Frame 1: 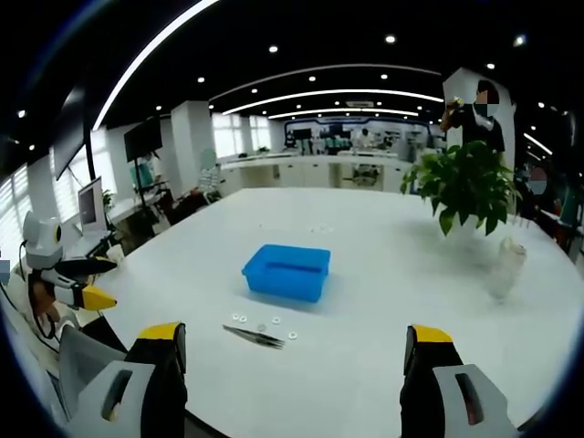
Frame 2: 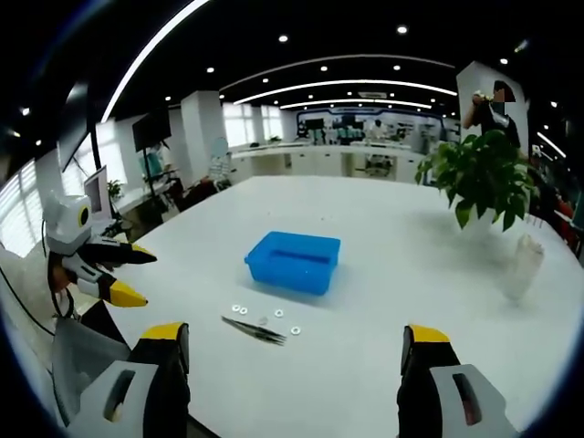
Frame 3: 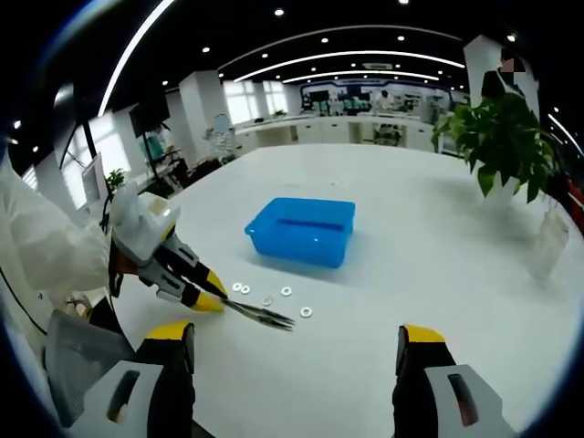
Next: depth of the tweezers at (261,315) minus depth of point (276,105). -5.209 m
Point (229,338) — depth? 0.214 m
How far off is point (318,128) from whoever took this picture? 2.393 m
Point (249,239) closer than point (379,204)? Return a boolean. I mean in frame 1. True
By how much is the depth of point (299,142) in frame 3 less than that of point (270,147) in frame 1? 2.976 m
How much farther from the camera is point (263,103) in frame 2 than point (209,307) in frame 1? 4.748 m
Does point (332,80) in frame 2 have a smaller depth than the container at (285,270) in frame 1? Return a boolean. False
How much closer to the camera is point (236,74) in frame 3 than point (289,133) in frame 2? 1.795 m
